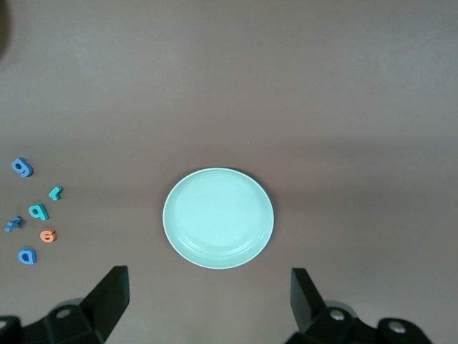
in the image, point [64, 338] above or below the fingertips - Below.
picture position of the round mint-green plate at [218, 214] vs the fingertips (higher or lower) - Higher.
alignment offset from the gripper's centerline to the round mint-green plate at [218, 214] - Left by 0.8 centimeters; down by 5.8 centimeters.
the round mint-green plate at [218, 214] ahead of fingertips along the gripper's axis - 34.7 centimeters.
